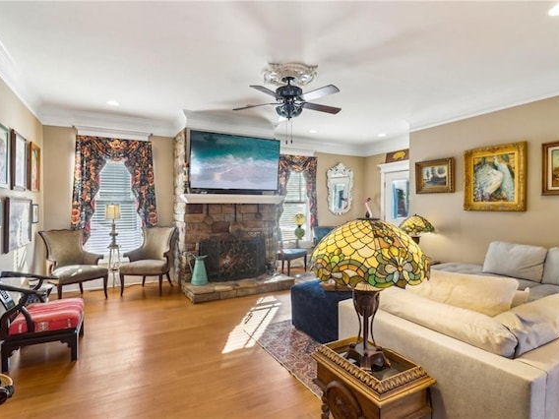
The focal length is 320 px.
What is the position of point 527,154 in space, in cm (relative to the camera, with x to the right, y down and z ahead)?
(301, -67, 386)

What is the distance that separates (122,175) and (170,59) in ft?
9.37

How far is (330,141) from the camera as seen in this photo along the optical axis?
7.01m

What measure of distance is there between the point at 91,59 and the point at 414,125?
4.55m

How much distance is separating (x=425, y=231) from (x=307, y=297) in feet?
7.92

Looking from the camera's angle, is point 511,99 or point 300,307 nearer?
point 300,307

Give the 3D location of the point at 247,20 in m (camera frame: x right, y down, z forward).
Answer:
(-0.24, -1.43, 2.40)

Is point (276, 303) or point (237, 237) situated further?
point (237, 237)

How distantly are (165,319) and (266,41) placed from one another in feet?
10.5

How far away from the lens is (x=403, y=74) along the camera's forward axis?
345 cm

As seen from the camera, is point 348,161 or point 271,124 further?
point 348,161

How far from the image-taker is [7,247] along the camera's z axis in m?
3.13

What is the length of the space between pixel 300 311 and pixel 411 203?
2994mm

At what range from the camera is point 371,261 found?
117cm

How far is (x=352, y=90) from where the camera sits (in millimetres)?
3934

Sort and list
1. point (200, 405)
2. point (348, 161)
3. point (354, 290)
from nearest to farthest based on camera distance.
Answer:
1. point (354, 290)
2. point (200, 405)
3. point (348, 161)

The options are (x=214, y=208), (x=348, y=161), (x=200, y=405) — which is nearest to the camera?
(x=200, y=405)

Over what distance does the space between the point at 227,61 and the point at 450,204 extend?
369 centimetres

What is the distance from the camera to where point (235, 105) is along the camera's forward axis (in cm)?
448

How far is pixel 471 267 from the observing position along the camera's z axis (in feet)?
13.7

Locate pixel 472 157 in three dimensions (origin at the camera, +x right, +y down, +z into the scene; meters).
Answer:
(2.67, -0.71, 4.38)

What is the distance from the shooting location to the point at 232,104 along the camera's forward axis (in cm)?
442

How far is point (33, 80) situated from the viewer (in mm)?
3571
